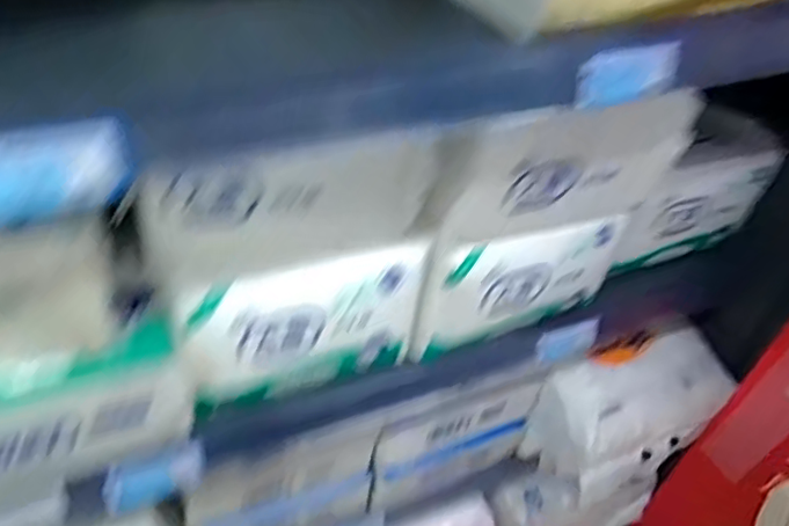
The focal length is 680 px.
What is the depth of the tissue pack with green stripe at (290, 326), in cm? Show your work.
Edge pixels: (183, 346), (420, 287)
Actual span ≈ 23.0 cm
Span in the image = √((420 - 183)² + (346 - 287)²) = 244 px
Depth = focal length · actual span / span in the image = 680 · 23.0 / 244 = 64.1 cm
